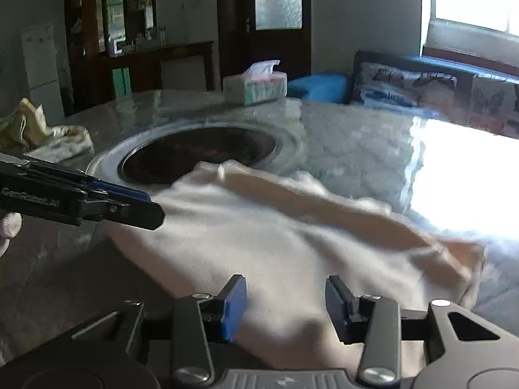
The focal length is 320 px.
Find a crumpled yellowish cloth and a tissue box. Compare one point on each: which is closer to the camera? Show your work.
Crumpled yellowish cloth: at (33, 132), depth ≈ 47.2 cm
Tissue box: at (255, 85), depth ≈ 63.6 cm
Depths: 47.2 < 63.6
Closer: crumpled yellowish cloth
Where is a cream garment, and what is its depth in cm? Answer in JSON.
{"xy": [285, 243], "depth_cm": 22.2}
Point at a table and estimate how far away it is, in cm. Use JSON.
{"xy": [370, 149], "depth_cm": 43.1}
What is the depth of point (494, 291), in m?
0.194
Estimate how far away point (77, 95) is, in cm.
373.3
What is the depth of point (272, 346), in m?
0.150
